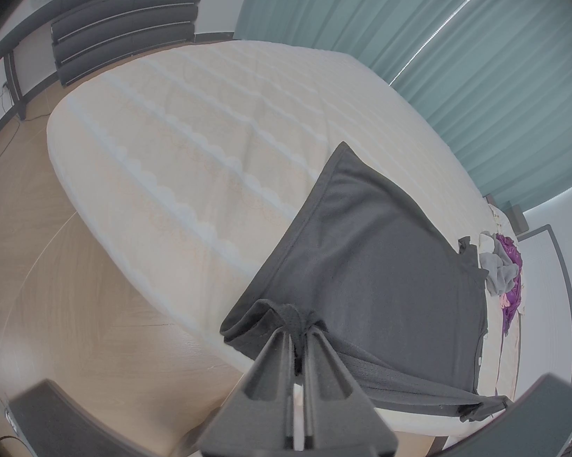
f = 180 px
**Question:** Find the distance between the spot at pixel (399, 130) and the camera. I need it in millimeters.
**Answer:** 482 millimeters.

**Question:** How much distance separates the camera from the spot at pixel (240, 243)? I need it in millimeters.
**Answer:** 171 millimeters.

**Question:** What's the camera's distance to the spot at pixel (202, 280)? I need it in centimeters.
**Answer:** 14.8 centimeters.

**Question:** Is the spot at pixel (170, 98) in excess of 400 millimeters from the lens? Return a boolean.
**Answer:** False

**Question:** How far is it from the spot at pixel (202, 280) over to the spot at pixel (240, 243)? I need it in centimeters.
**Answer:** 4.9 centimeters.

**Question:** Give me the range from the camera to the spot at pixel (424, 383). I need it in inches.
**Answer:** 6.0 inches.

